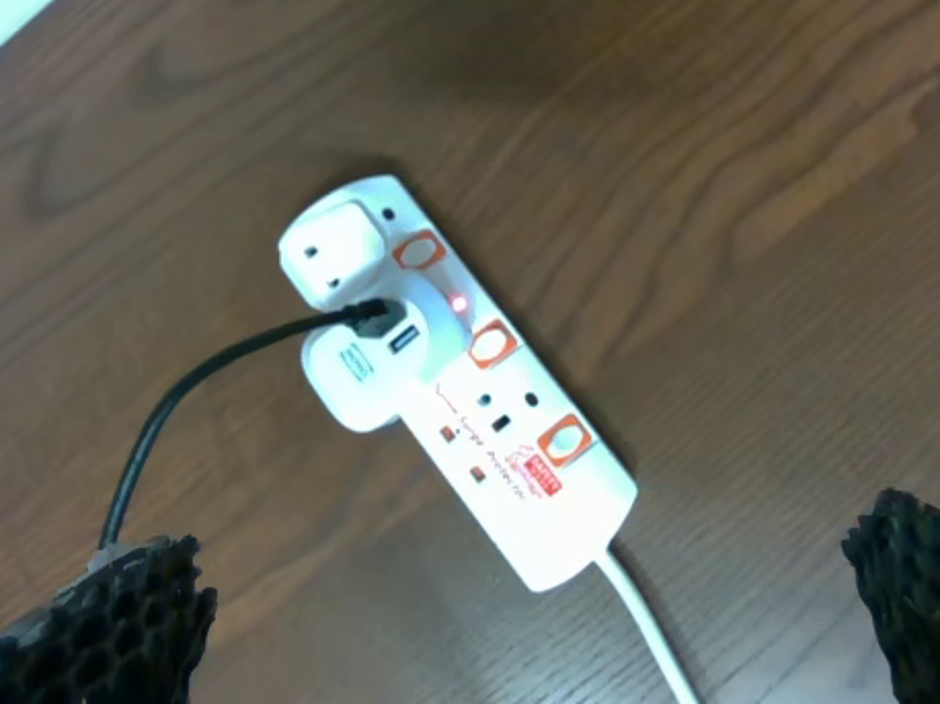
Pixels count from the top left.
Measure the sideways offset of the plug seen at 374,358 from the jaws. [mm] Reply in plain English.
Around 54 millimetres left.

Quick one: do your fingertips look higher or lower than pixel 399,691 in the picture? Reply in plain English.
The fingertips are higher in the picture.

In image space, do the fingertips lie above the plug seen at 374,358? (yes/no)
No.

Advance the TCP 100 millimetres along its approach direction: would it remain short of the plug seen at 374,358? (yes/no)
yes

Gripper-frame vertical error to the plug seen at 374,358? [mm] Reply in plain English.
You'd move 53 millimetres down.

